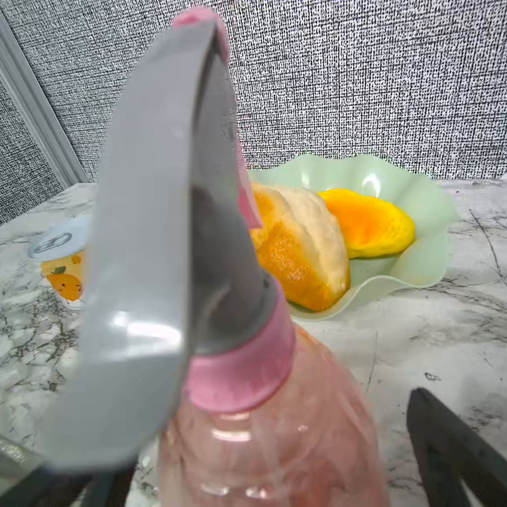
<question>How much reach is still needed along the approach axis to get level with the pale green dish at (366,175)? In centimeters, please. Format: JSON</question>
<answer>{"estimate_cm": 25.0}</answer>
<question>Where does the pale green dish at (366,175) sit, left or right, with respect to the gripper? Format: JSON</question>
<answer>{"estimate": "right"}</answer>
